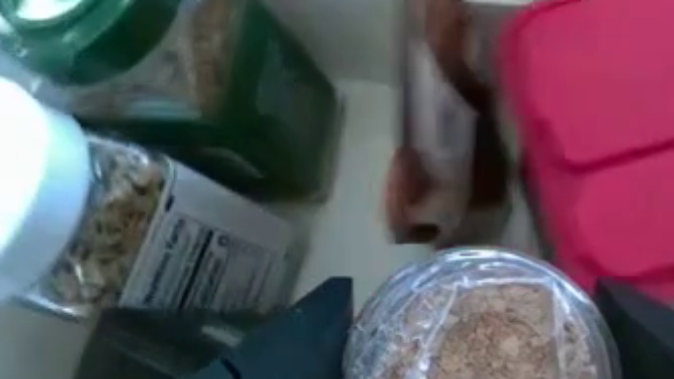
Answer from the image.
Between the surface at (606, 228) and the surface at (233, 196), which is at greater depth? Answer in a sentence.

The more distant is the surface at (233, 196).

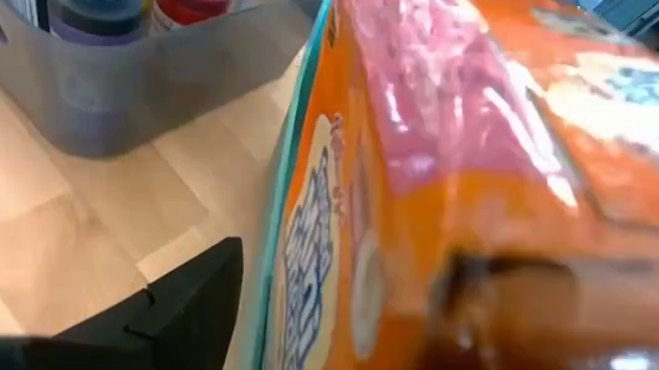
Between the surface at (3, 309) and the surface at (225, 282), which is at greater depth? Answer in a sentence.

The more distant is the surface at (3, 309).

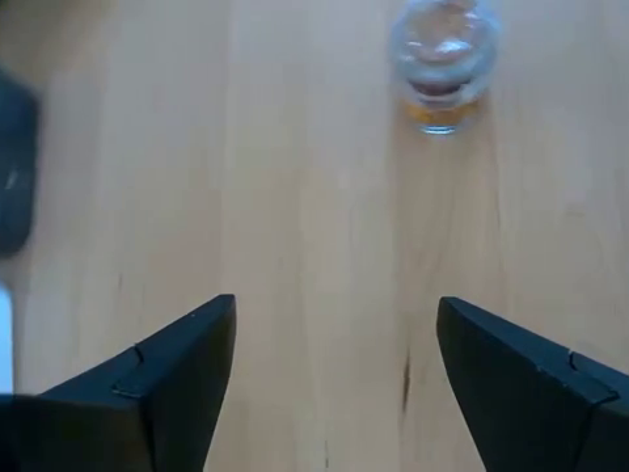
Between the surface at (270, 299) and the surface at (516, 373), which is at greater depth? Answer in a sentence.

The more distant is the surface at (270, 299).

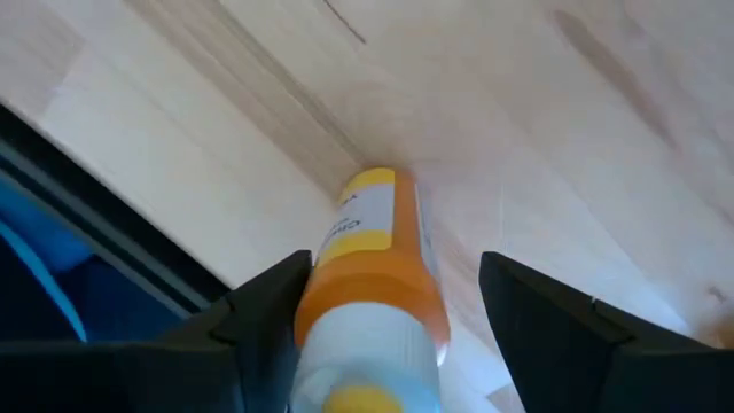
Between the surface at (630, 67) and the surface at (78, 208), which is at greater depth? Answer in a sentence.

The more distant is the surface at (78, 208).

